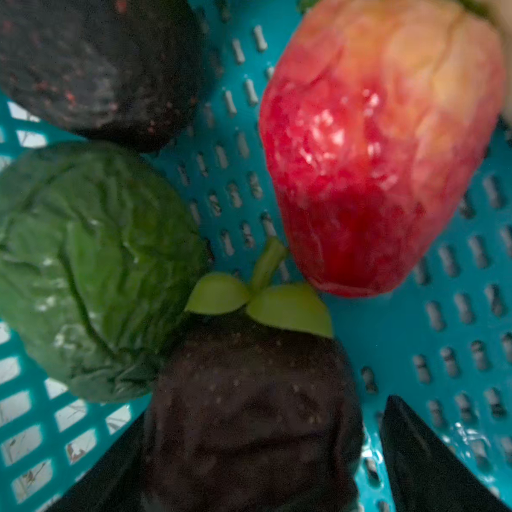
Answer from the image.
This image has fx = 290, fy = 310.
> For someone standing behind the camera and facing the same way, is the dark avocado at 99,65 to their left or right of the red strawberry at 383,97?
left
> Moving from the red strawberry at 383,97 to the dark avocado at 99,65, does the horizontal pixel coordinate increase?
no
